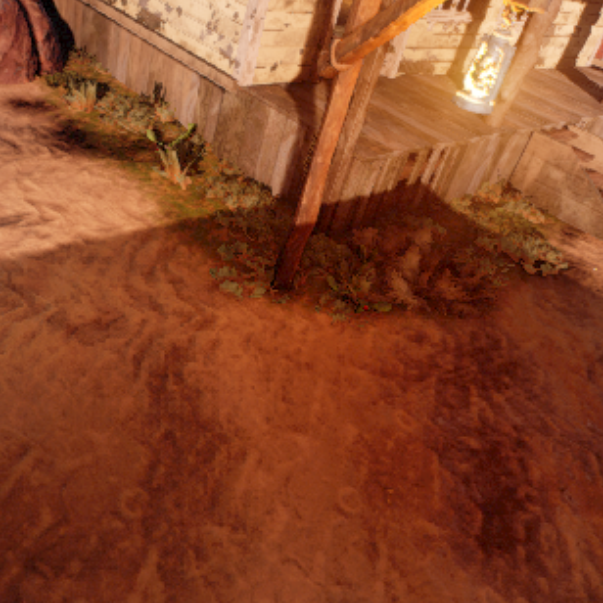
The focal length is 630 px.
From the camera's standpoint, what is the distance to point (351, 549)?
12.9ft

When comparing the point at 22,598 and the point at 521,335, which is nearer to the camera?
the point at 22,598

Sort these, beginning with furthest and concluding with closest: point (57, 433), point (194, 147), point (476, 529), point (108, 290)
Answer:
point (194, 147)
point (108, 290)
point (476, 529)
point (57, 433)

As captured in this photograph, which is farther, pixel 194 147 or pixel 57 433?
pixel 194 147

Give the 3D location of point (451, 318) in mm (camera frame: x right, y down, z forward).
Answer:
(1420, 143, 6306)

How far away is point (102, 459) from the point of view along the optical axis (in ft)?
12.7

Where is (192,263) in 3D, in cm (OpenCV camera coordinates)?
(-105, -37, 584)

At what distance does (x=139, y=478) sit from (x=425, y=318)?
333cm

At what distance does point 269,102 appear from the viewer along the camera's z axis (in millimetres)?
7087

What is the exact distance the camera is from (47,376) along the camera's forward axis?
427cm

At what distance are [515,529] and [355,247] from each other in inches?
123

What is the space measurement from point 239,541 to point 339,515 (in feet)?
2.28

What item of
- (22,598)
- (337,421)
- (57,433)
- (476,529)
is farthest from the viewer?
(337,421)

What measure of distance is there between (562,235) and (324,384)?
519cm

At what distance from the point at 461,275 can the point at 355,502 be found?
294 cm

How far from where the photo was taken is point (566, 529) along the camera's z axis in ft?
15.0

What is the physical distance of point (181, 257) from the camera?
588 cm

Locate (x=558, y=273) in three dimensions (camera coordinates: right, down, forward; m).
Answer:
(3.01, -0.36, 7.81)

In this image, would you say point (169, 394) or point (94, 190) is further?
point (94, 190)

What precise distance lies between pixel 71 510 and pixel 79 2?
28.5ft

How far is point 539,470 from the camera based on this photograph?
496cm

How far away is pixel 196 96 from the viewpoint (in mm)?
8061

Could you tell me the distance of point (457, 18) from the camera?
9.44m
